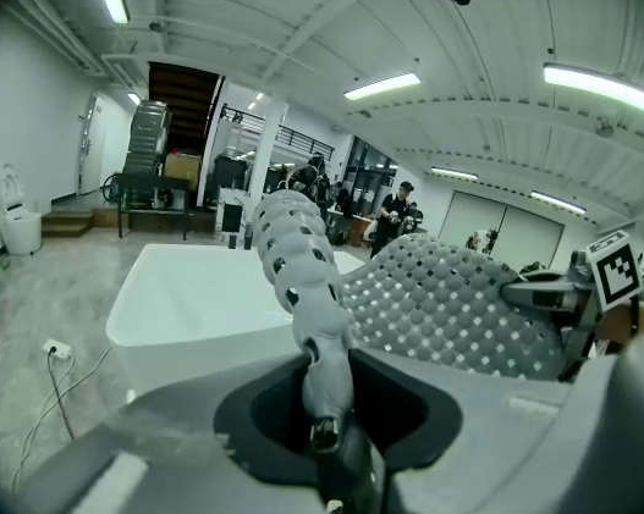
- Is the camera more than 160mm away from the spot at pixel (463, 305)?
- Yes
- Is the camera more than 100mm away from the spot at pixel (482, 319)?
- Yes
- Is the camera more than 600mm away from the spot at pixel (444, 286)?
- No
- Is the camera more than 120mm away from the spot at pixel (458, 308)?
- Yes
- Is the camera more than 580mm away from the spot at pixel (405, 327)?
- No
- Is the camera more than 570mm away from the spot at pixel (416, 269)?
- No
